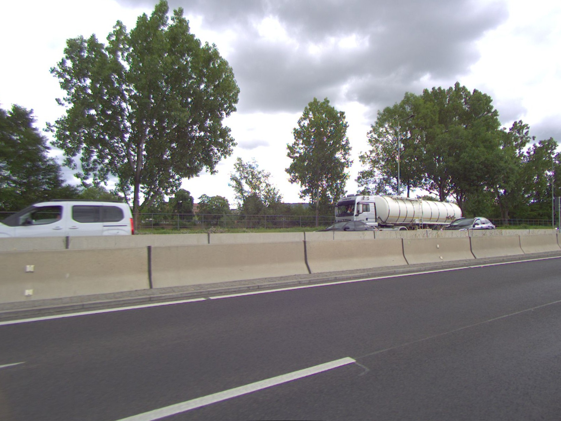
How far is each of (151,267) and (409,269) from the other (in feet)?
21.0

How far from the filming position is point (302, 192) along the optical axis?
40405 mm

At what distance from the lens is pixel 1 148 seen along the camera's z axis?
77.9 ft

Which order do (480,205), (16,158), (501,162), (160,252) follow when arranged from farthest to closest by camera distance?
(480,205) → (501,162) → (16,158) → (160,252)

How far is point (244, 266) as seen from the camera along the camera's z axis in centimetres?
734

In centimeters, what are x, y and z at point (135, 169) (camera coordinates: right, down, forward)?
(-1224, -327, 2937)

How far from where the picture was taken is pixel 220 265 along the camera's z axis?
7.11 metres

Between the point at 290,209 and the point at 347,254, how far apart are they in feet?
108

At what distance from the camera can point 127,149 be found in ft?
94.8

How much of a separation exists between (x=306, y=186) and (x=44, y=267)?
3598 centimetres

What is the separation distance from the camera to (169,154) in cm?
2991

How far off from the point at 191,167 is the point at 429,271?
999 inches

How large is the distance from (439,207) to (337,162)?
12541 mm

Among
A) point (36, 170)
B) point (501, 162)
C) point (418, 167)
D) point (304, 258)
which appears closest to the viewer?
point (304, 258)

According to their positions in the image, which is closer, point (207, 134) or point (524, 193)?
point (207, 134)

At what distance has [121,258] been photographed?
20.2 feet

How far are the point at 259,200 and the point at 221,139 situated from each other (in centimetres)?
846

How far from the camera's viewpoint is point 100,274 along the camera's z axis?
19.5 ft

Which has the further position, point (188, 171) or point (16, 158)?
point (188, 171)

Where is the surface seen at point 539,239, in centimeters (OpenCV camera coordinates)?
(1130, 120, 1482)

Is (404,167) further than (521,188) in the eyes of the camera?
No

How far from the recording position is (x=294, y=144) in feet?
128

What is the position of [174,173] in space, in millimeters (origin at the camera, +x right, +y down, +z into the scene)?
(-9155, -3035, 29933)
